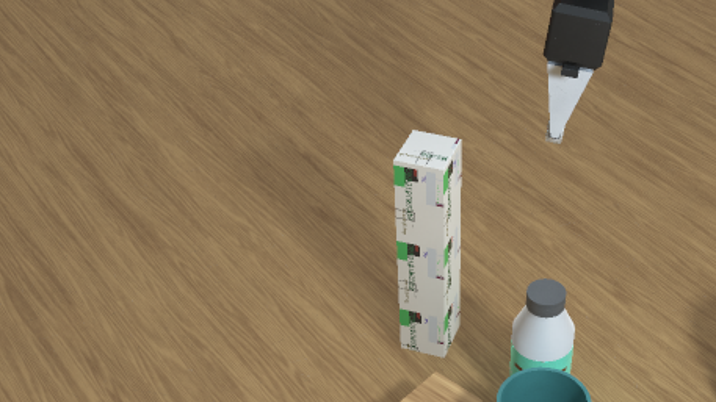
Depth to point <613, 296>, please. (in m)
0.974 meters
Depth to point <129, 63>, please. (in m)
1.348 meters
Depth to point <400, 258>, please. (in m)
0.874 meters
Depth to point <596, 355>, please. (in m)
0.916 meters
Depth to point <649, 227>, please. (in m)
1.051 meters
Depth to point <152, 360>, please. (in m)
0.945 meters
